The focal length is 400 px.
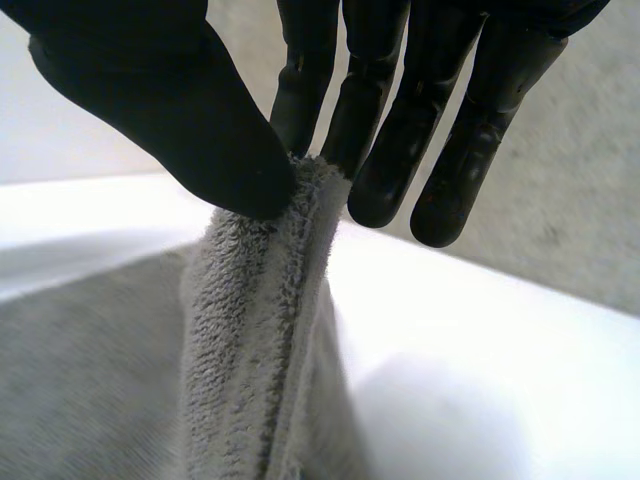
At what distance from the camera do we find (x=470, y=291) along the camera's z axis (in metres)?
0.510

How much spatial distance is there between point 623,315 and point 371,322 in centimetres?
33.3

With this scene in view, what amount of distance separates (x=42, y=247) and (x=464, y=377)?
0.488 m

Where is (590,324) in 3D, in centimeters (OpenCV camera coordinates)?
(32.7, 10.5, 46.6)

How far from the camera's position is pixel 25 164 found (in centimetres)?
67.0

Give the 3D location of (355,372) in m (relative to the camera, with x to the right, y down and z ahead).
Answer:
(0.036, 0.125, 0.363)

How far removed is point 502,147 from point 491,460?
1.334 feet

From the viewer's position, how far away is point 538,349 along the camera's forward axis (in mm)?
416

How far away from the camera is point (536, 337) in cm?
43.3

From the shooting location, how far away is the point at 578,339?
43.6cm

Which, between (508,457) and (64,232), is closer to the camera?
(508,457)

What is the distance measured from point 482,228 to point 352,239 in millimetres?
196

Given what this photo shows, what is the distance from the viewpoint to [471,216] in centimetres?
59.0

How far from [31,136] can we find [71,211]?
0.676ft

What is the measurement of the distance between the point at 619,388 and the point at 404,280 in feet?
0.801

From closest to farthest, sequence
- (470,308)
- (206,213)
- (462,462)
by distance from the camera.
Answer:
1. (462,462)
2. (470,308)
3. (206,213)

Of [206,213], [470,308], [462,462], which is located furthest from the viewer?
[206,213]

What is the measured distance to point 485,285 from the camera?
0.528m

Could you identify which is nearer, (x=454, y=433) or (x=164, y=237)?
(x=454, y=433)

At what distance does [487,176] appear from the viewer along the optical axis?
0.567 meters

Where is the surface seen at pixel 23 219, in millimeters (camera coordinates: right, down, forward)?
(-390, -23, 519)

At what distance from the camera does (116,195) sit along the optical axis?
68.2 cm

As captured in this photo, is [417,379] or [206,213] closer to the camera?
[417,379]
